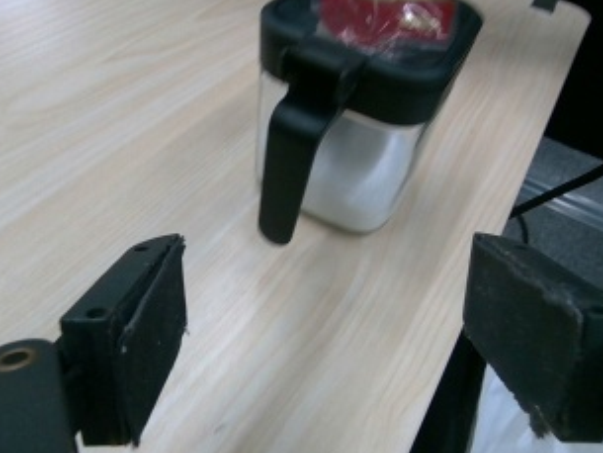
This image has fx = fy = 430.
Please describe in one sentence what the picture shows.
The picture shows a clear container with a black lid and a black handle standing on a light wood-grain surface, with two dark gripper fingers visible at the left and right edges.

What is the distance between point x=172, y=88 and the handle at x=293, y=141, measured point to point? Reply in plain English.
16.0 cm

Compute the depth of the handle at x=293, y=141 in camera coordinates. Reply in plain English.
Roughly 14.4 cm from the viewpoint.

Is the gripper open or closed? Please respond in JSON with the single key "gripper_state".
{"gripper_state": "open"}

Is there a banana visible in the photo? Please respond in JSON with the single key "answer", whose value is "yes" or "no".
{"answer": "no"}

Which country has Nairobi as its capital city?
Kenya

Please verify whether the lens is less than 7 cm from point x=258, y=446.
no

depth from camera for point x=91, y=48
Reply in plain English.
That's 28.7 cm.

